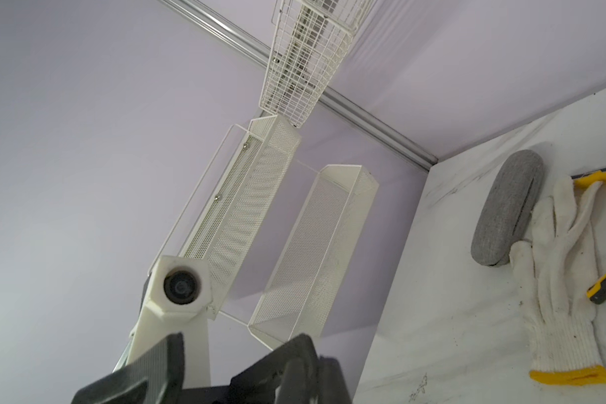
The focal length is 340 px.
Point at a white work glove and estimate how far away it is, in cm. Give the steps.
Location: (552, 265)
Edges: (553, 187), (564, 384)
Apparent size = sqrt((564 - 553)^2 + (384 - 187)^2) = 197 px
Real size ≈ 20.3 cm
Depth = focal length * real size / apparent size = 340 * 20.3 / 197 = 35.0 cm
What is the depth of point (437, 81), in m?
0.605
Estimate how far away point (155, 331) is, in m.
0.194
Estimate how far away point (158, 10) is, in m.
0.704
